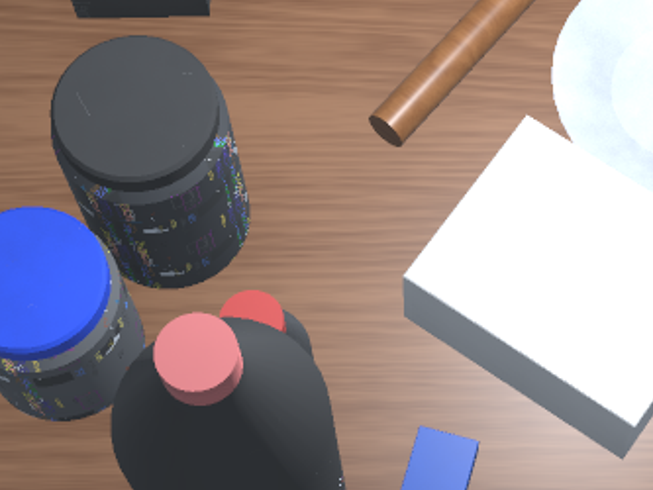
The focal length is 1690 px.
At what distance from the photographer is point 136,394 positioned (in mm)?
658

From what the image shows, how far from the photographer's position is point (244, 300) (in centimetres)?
79.5

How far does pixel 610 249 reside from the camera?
34.93 inches

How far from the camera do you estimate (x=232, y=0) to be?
103.0 centimetres

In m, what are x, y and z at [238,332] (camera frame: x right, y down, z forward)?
(-0.034, 0.034, 0.660)

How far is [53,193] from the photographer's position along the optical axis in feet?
3.232

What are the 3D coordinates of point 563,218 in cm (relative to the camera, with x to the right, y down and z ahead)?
(12.6, -1.4, 89.6)

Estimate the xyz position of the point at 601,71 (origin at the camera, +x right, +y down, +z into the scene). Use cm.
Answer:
(16.1, -10.2, 99.0)

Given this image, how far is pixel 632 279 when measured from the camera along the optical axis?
88.0 cm

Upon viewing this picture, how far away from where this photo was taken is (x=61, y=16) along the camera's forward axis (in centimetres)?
103.2

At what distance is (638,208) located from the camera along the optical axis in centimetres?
89.6

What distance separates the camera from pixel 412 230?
964 mm
